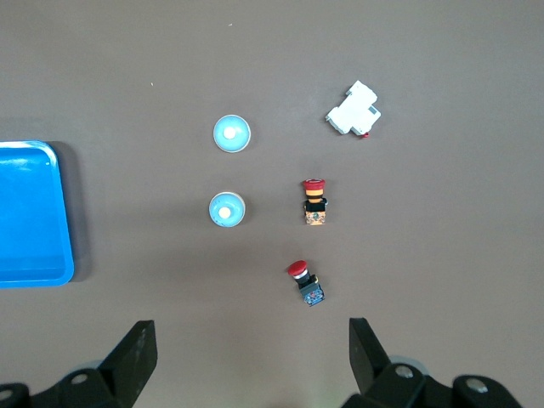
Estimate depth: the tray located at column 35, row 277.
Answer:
613mm
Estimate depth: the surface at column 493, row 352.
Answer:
635mm
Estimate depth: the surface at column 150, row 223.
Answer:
608mm
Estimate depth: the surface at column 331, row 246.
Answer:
606mm
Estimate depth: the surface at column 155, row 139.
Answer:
581mm
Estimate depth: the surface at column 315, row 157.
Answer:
579mm
